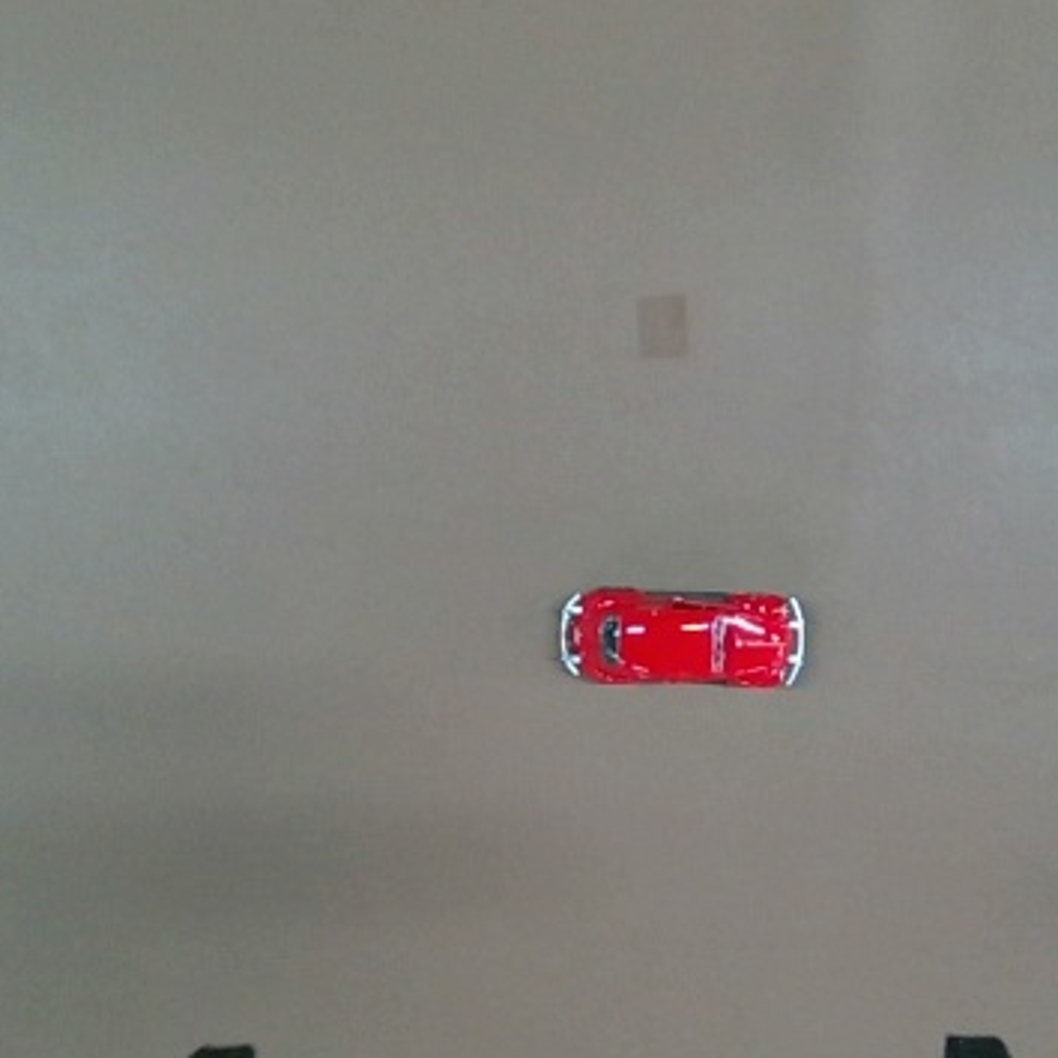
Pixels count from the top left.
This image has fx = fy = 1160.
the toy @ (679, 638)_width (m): 0.043
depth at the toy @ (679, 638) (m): 0.546
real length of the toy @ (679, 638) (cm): 11.9
